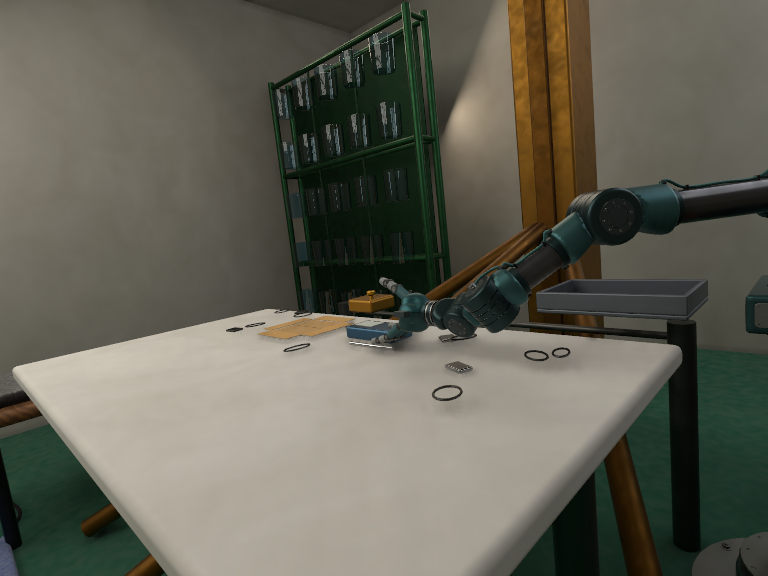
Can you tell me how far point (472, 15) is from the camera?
3.714 metres

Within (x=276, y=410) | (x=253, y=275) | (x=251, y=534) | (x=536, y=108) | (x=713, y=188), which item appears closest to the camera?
(x=251, y=534)

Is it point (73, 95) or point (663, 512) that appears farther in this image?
point (73, 95)

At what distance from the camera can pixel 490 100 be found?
12.237 feet

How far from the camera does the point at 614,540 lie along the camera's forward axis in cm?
136.3

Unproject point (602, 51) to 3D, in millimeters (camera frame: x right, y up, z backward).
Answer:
(1516, 1640, -3089)

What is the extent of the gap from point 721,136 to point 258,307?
3598 mm

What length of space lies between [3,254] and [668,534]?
11.923 ft

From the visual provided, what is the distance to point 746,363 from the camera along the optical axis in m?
2.637

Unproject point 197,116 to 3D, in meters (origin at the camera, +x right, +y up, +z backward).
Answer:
(-1.499, 1.378, -3.578)

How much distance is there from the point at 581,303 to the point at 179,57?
3.604 m

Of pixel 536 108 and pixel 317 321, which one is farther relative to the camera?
pixel 536 108

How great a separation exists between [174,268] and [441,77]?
2828mm

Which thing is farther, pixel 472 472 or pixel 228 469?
pixel 228 469

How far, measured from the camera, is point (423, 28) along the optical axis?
9.573 feet

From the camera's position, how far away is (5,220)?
2.753 meters

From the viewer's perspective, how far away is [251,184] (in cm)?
392.0

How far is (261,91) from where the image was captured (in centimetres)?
397.7

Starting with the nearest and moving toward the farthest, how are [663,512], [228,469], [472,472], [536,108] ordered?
[472,472]
[228,469]
[663,512]
[536,108]

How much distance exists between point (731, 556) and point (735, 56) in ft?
9.038

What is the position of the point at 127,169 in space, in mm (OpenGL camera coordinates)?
(-1859, 859, -3227)

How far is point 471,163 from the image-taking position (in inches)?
155.78

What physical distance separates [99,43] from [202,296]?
1912mm
